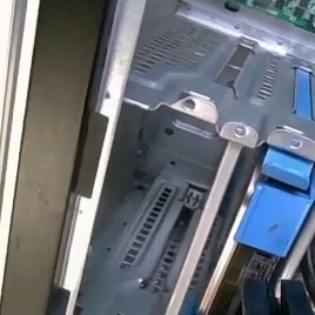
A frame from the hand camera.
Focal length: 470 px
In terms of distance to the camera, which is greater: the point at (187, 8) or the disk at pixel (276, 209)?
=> point at (187, 8)
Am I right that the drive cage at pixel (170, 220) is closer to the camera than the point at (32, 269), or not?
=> no
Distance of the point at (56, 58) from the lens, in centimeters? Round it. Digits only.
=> 14
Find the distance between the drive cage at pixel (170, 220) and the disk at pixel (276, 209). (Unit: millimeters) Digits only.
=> 144
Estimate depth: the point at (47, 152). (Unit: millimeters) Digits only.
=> 157
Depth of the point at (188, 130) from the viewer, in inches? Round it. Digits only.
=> 13
